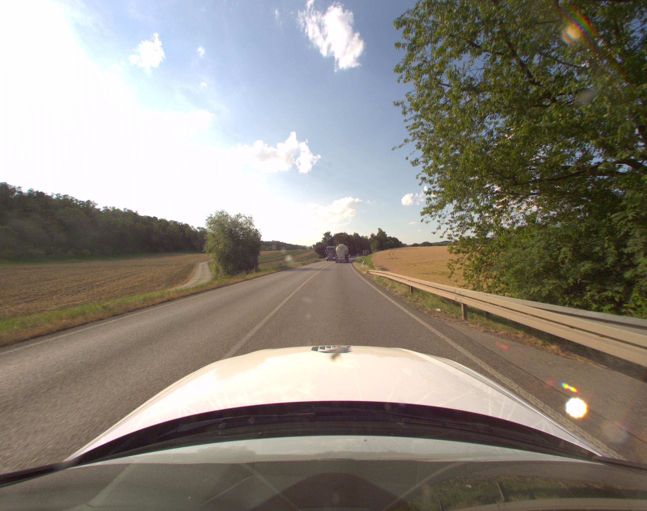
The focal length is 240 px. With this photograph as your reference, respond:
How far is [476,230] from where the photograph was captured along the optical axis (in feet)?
37.0

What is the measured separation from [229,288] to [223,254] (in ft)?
61.3

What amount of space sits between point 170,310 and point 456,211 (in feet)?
39.8

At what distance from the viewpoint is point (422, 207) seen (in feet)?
39.1

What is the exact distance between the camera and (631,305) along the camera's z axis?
16.4 ft

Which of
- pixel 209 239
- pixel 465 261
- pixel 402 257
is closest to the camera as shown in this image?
pixel 465 261

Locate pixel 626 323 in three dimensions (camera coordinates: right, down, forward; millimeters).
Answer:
(4781, 1092, 3873)

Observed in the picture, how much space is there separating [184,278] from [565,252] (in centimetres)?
4415

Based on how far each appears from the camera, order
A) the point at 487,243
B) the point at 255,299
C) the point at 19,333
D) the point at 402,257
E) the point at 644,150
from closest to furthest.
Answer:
the point at 644,150
the point at 19,333
the point at 255,299
the point at 487,243
the point at 402,257

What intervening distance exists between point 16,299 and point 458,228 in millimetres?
40363

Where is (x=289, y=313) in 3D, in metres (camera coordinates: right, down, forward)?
(-1.02, 1.55, 6.37)

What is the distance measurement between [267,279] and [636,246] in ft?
50.8

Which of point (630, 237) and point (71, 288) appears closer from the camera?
point (630, 237)

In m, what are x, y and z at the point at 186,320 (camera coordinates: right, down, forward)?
(-3.39, 1.58, 5.81)

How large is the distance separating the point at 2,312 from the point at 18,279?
1534 inches

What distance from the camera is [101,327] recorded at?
17.7ft

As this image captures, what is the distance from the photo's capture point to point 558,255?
567 centimetres

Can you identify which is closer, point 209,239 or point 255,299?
point 255,299

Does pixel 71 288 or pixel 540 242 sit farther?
pixel 71 288

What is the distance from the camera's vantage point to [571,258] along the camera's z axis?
577 cm

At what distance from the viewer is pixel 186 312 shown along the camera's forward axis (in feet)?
22.1

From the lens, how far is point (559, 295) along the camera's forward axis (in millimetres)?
6156

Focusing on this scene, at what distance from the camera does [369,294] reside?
387 inches
